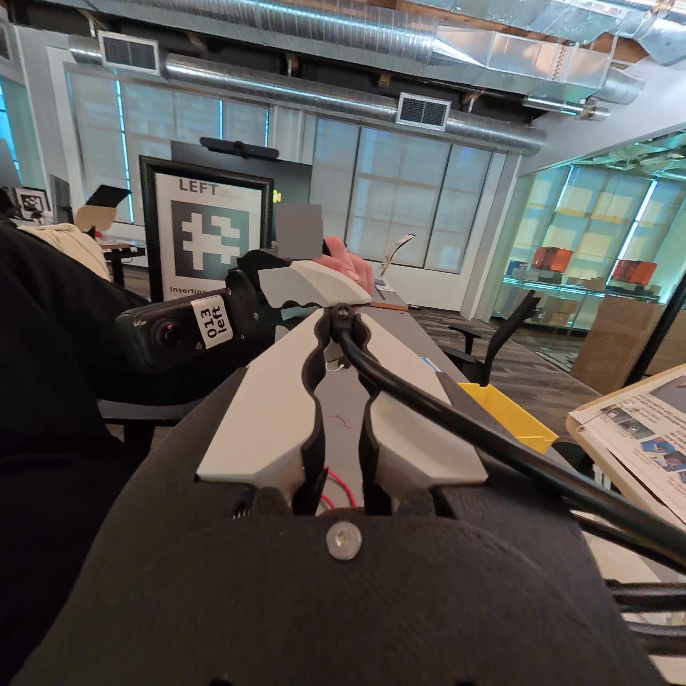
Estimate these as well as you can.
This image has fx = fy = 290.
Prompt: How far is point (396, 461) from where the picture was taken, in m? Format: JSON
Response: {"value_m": 0.07}

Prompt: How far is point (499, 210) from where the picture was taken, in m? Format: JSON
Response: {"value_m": 4.81}

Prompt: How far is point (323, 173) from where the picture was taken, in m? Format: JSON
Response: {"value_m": 4.83}

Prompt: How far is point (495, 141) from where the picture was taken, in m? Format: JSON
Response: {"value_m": 4.10}

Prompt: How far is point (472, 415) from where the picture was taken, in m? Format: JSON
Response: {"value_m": 0.08}

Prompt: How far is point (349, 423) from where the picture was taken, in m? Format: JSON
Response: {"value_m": 0.68}

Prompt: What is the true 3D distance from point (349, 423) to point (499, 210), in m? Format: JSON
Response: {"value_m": 5.44}

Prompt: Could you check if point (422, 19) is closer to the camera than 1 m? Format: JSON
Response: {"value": false}

